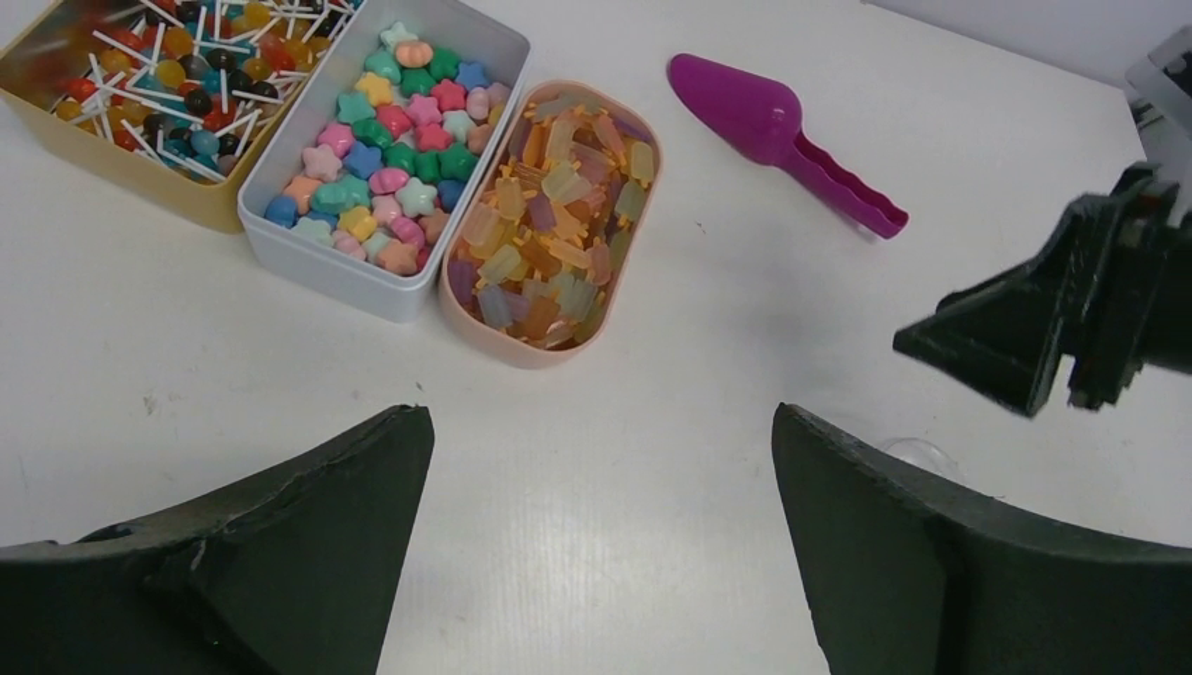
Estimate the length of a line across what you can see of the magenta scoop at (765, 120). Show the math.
Physical size ≈ 22.8 cm
Edge pixels: (681, 53), (899, 228)
Size in pixels = √((899 − 681)² + (228 − 53)²) = 280 px
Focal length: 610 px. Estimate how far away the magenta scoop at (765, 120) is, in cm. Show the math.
Distance = focal length × physical size / size in pixels = 610 × 22.8 / 280 = 49.7 cm
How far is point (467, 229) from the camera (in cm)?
36.7
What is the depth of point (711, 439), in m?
0.41
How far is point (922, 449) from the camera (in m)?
0.47
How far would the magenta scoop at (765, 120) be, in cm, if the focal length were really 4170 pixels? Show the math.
Distance = focal length × physical size / size in pixels = 4170 × 22.8 / 280 = 339.6 cm
